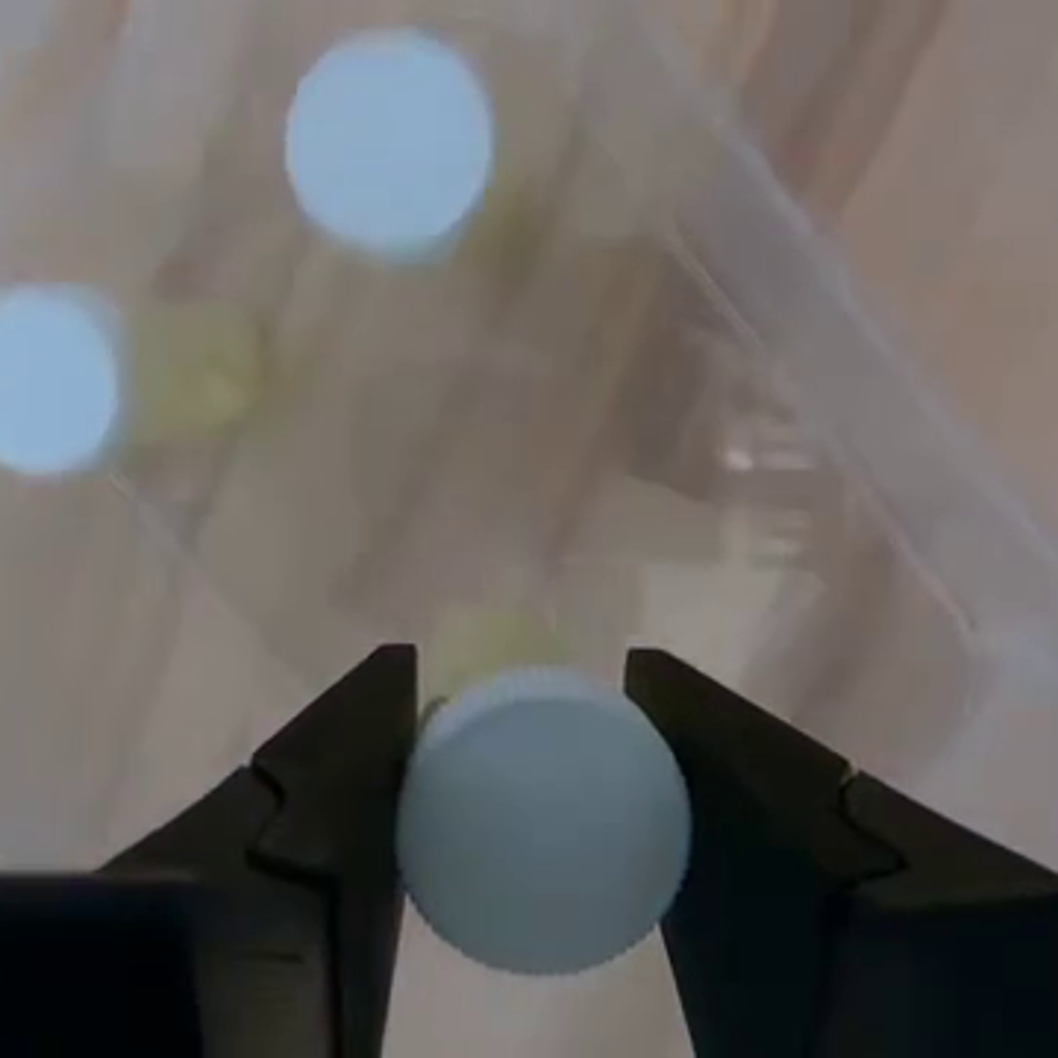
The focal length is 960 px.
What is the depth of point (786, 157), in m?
0.171
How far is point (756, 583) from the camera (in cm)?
18.9
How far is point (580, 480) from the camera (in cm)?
18.9
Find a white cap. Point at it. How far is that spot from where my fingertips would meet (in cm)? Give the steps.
Where the fingertips would meet: pixel (533, 705), depth ~ 11.0 cm
White cap: pixel (545, 812), depth ~ 8.3 cm
Ahead = object depth - fingertip depth = 8.3 - 11.0 = -2.7 cm
Right of the fingertips ~ -0.1 cm
Down from the fingertips ~ 0.5 cm
Distance = sqrt(ahead**2 + right**2 + down**2) = sqrt((-2.7)**2 + (-0.1)**2 + 0.5**2) = 2.7 cm
